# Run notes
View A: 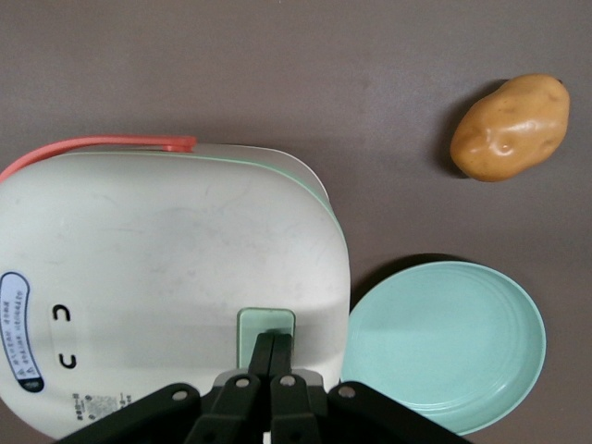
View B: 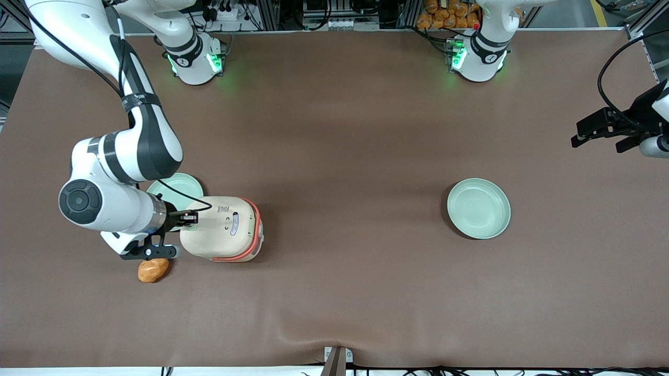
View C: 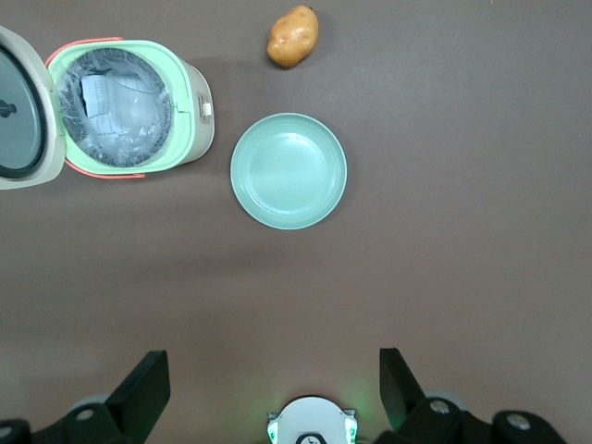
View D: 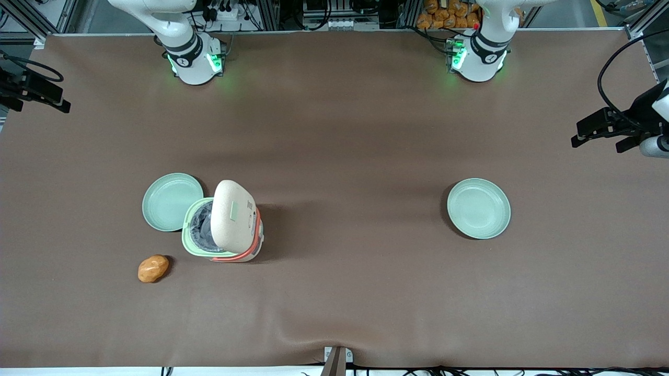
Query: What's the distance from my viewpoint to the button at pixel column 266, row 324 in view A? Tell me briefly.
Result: 15.6 centimeters.
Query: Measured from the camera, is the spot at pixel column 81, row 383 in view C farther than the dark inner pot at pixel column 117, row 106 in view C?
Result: yes
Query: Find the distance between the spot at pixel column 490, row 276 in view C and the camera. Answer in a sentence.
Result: I'd say 66.5 centimeters.
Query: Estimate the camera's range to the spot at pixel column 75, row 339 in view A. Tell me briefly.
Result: 16.2 centimeters or so.
